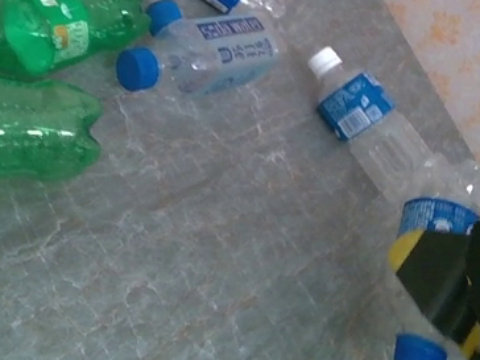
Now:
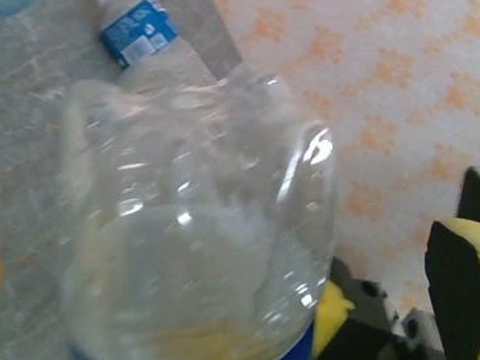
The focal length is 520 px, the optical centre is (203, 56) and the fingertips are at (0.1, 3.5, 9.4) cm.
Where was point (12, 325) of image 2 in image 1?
[236, 357]
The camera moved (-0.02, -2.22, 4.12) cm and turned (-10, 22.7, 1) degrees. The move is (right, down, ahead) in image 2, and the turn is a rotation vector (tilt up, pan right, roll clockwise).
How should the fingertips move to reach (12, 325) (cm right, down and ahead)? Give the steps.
In image 1: (236, 357)
Lens distortion: small
With the camera's turn undone = (236, 357) rotated by (10, -22.7, -1) degrees = (33, 258)
Parallax in y = 258 - 325 = -67 px
Pixels from centre = 258 - 56 = 202 px
Depth = (focal length · move down - pixels from centre · move ahead) / parallax = (520 · (-2.22) - 202 · 4.12) / (-67) = (-1154.4 - 832.24) / (-67) = -1986.64 / (-67) = 29.7 cm
Right of the camera ≈ -11.0 cm
Down from the camera ≈ 15.5 cm
From the fingertips = (right, down, depth) - fingertips = (-11.0, 15.5, 29.7) - (0.1, 3.5, 9.4) = (-11.1, 12.0, 20.3) cm
If I closed now, would that point be between the fingertips? no
